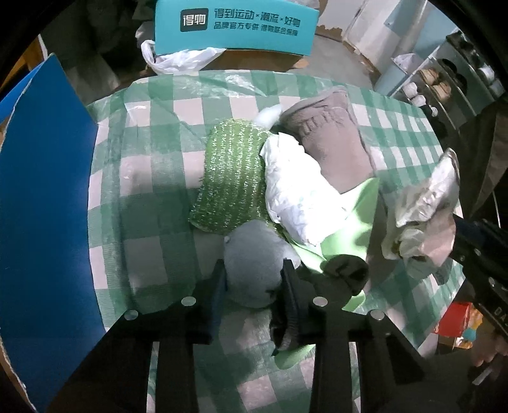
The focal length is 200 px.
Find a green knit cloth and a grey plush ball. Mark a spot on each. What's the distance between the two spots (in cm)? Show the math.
Green knit cloth: pixel (230, 199), depth ≈ 14.9 cm
Grey plush ball: pixel (254, 251), depth ≈ 11.9 cm
Gap across the image ≈ 3.9 cm
Depth gap = 14.9 − 11.9 = 3.0 cm
Distance = √(gap across the image² + depth gap²) = √(3.9² + 3.0²) = 4.9 cm
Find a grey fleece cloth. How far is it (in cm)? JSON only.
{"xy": [321, 124], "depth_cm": 14.4}
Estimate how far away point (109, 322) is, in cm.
10.9
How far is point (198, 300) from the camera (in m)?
0.08
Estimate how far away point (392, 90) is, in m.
0.77
